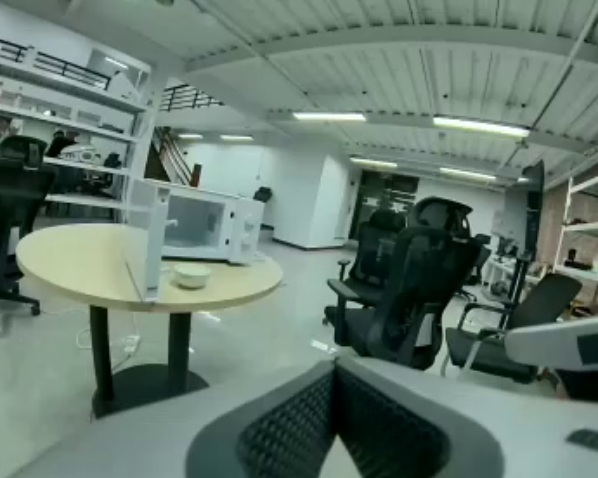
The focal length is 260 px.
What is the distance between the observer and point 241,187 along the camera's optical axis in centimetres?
598.1

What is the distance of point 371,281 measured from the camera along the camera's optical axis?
2503 mm

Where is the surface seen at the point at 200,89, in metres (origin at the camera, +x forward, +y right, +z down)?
(3.981, -1.730, -2.519)

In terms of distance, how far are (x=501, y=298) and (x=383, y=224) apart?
4.482ft

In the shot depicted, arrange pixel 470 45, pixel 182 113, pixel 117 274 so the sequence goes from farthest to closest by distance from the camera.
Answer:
pixel 182 113
pixel 470 45
pixel 117 274

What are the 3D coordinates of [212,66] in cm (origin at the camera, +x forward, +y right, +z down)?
(336.5, -133.1, -251.3)

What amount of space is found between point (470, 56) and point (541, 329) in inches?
123.54

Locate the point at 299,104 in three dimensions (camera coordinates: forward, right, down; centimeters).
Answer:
(467.9, -4.1, -258.3)

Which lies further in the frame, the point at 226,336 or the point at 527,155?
the point at 527,155

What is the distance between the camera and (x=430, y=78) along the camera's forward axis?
2668 mm

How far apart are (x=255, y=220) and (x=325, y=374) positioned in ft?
3.088

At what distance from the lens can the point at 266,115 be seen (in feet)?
17.021

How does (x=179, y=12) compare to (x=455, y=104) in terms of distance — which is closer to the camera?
(x=179, y=12)

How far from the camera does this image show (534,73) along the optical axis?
5.836ft

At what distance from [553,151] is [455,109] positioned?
6.721 ft

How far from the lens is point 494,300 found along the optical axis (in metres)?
1.969

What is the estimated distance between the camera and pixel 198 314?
2174 millimetres

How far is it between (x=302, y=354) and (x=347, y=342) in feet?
2.443

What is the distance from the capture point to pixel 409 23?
1.882 metres

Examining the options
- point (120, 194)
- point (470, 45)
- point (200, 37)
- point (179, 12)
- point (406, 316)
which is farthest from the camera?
point (120, 194)

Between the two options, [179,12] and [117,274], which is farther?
[179,12]

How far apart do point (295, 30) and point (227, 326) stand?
313.8cm

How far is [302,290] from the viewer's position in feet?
11.089
